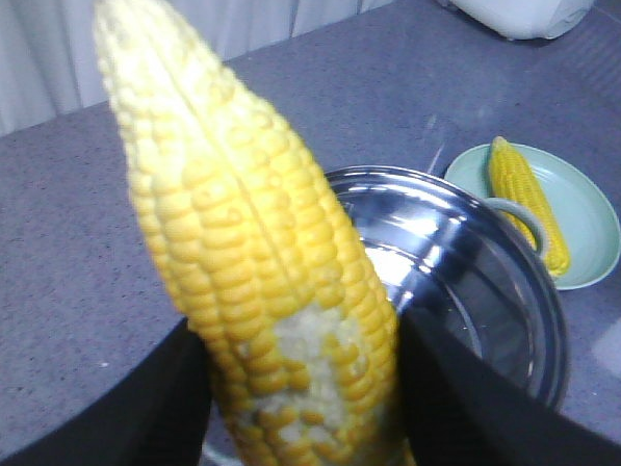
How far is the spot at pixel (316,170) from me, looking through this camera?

~10.7cm

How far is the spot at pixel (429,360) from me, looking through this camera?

~9.5cm

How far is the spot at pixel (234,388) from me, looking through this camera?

~8.4cm

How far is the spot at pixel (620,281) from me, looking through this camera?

~53.4cm

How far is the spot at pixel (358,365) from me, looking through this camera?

~9.1cm

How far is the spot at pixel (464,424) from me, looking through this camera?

~7.6cm

